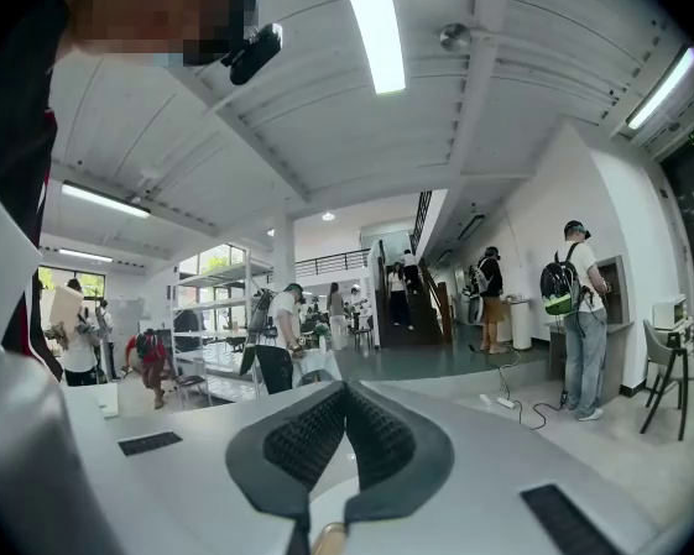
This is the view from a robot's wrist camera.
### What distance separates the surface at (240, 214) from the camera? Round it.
Looks like 120 inches.

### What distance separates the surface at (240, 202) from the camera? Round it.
Looks like 106 inches.

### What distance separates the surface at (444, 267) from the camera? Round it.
Looks like 279 inches.

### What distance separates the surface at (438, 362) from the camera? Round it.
Looks like 102 inches.

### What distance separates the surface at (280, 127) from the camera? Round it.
Looks like 63 inches.

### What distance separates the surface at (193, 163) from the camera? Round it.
Looks like 67 inches.

